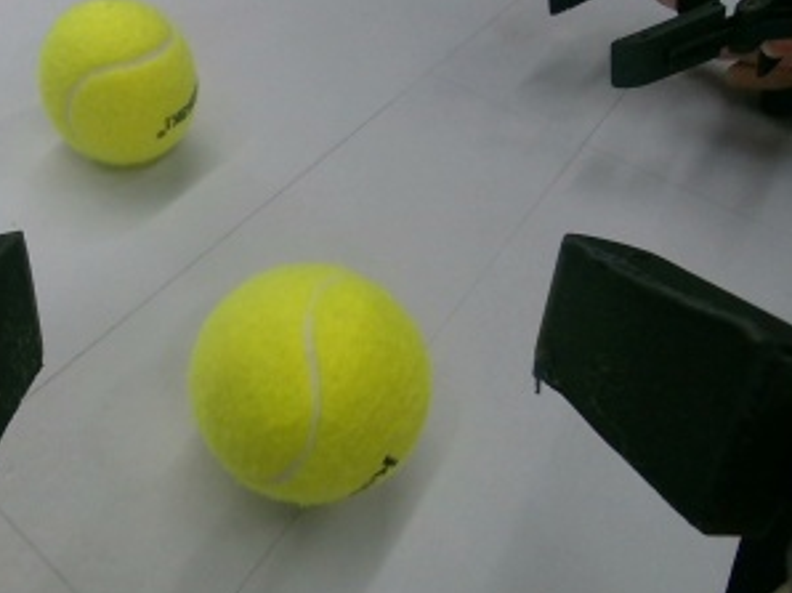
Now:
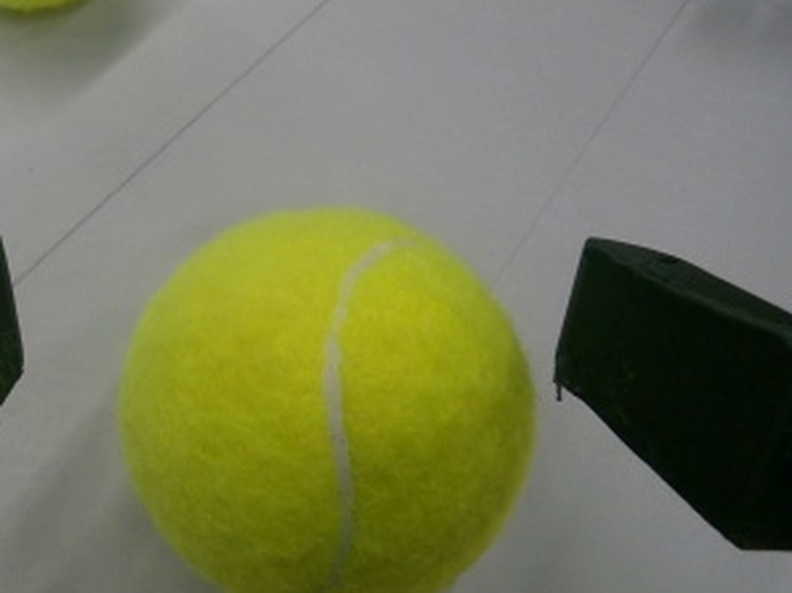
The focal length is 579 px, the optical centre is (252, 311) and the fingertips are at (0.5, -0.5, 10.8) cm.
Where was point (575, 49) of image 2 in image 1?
[493, 189]
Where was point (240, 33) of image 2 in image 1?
[261, 180]
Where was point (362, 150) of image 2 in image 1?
[345, 251]
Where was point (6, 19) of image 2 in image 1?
[106, 171]
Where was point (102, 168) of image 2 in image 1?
[165, 263]
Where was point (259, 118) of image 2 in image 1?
[273, 232]
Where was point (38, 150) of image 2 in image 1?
[122, 252]
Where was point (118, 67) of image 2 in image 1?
[178, 202]
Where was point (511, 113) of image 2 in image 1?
[448, 228]
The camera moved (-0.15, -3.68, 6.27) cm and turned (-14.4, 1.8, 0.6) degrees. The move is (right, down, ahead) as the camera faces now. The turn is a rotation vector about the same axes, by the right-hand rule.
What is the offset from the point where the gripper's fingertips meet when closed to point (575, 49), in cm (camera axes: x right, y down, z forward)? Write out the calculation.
Match in image 1: (493, 189)
Lens distortion: small
Corrected for the turn = (493, 189) rotated by (14.4, -1.8, -0.6) degrees = (490, 25)
Parallax in x = 490 - 575 = -85 px
Pixels from centre = 490 - 252 = 238 px
Depth = (focal length * move right - pixels from centre * move ahead) / parallax = (579 * (-0.15) - 238 * 6.27) / (-85) = (-86.85 - 1492.26) / (-85) = -1579.11 / (-85) = 18.6 cm
Right of the camera = (x - centre x) * depth / focal length = (575 - 252) * 18.6 / 579 = 10.4 cm
Down from the camera = (y - centre y) * depth / focal length = (49 - 311) * 18.6 / 579 = -8.4 cm
Offset = (right, down, depth) - fingertips = (10.4, -8.4, 18.6) - (0.5, -0.5, 10.8) = (9.9, -7.9, 7.8) cm
If I closed now, would that point be between the fingertips? no
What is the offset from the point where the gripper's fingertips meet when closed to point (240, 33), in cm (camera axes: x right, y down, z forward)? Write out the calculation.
Match in image 1: (261, 180)
Lens distortion: small, but there's too little parallax to triangulate reliably
Estimated depth: about 17.4 cm
Right of the camera = (x - centre x) * depth / focal length = (240 - 252) * 17.4 / 579 = -0.4 cm
Down from the camera = (y - centre y) * depth / focal length = (33 - 311) * 17.4 / 579 = -8.4 cm
Offset = (right, down, depth) - fingertips = (-0.4, -8.4, 17.4) - (0.5, -0.5, 10.8) = (-0.9, -7.9, 6.6) cm
If I closed now, would that point be between the fingertips? no
